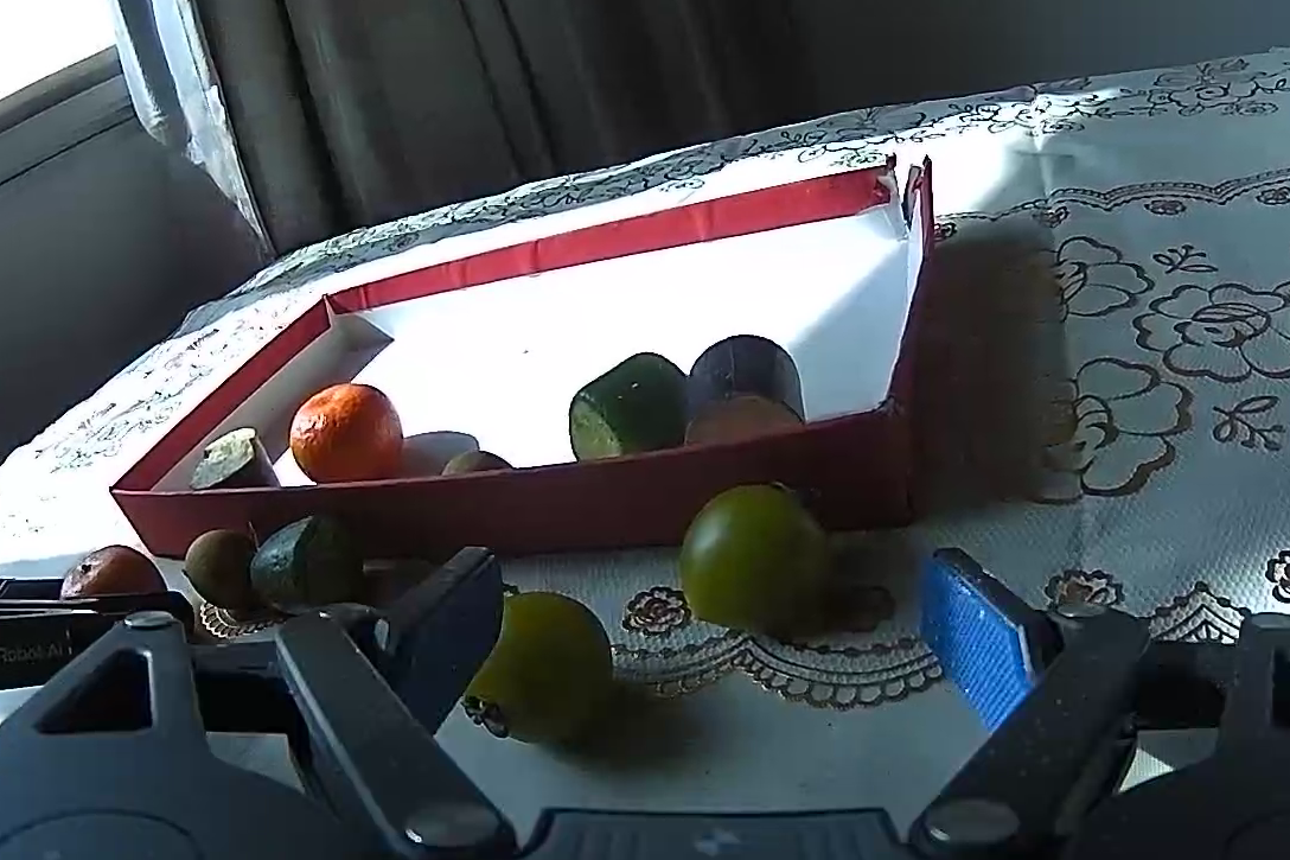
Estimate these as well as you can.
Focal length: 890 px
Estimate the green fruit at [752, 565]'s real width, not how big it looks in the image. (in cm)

3.4 cm

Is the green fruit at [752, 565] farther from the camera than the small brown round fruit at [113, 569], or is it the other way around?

the small brown round fruit

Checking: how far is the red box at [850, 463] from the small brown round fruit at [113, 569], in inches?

9.8 in

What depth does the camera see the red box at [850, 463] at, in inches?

8.6 in

